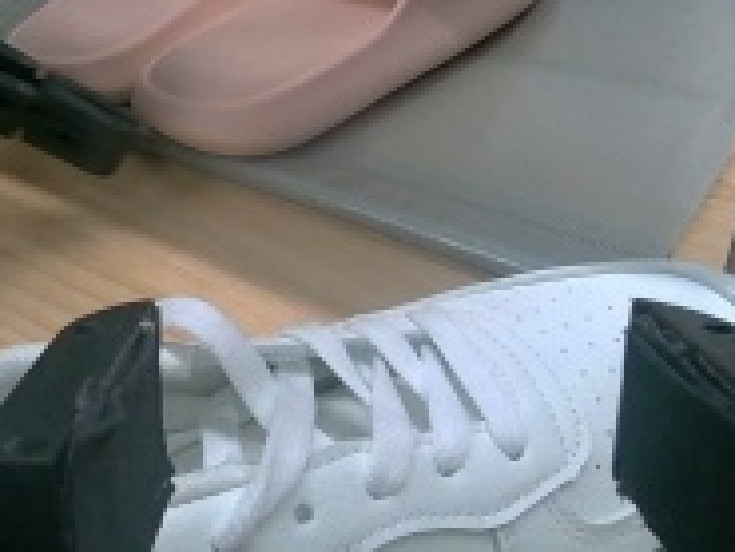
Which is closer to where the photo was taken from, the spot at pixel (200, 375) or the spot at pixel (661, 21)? the spot at pixel (200, 375)
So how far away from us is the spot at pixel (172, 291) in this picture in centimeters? about 31.9 centimetres
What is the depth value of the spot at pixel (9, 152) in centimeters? about 39.9 centimetres
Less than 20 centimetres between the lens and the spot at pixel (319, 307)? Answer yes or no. no
